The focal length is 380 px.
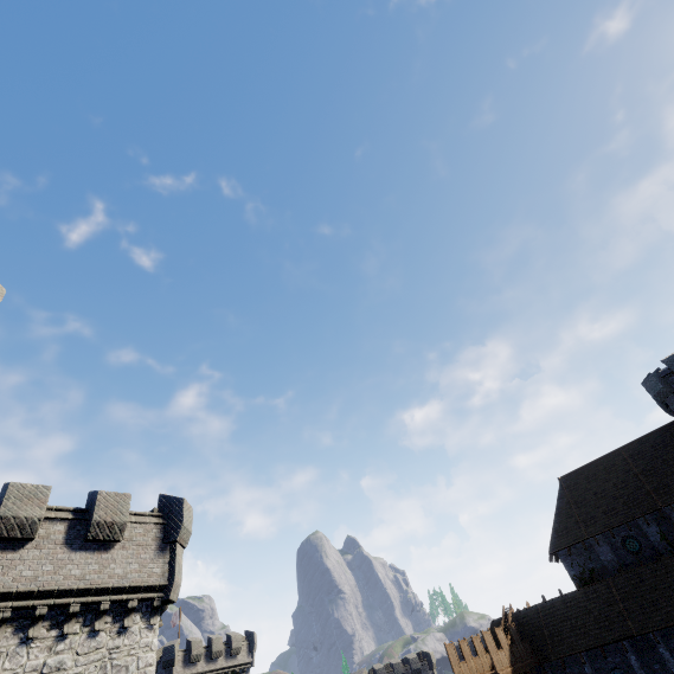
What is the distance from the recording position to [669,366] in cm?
3098

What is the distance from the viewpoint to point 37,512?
46.6 feet

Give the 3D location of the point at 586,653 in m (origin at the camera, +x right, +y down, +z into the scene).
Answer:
(17.60, 22.15, 27.60)

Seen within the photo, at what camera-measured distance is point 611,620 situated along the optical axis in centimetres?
2732

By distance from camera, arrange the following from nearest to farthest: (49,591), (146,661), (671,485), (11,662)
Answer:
1. (11,662)
2. (49,591)
3. (146,661)
4. (671,485)

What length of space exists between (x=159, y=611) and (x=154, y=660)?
4.98ft

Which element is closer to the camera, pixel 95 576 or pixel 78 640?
pixel 78 640

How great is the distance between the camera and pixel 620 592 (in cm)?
2804

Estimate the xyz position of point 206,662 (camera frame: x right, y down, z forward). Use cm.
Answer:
(-1445, 3601, 4368)

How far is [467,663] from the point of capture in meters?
27.9

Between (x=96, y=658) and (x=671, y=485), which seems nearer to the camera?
(x=96, y=658)

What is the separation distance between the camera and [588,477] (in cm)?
3521

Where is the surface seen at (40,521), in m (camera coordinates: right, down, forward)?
(-10.81, 6.70, 14.16)

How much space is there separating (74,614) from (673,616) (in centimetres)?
3380

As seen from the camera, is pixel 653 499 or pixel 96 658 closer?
pixel 96 658

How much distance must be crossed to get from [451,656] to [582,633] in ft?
31.8

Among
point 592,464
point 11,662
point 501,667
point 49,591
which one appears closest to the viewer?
point 11,662

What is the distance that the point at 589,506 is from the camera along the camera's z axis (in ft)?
109

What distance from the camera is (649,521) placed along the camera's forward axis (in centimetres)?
2954

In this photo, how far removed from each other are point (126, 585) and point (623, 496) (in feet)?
118

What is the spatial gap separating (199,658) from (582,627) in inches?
1523

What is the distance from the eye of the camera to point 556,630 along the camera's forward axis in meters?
29.5

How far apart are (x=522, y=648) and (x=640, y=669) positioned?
22.6 feet
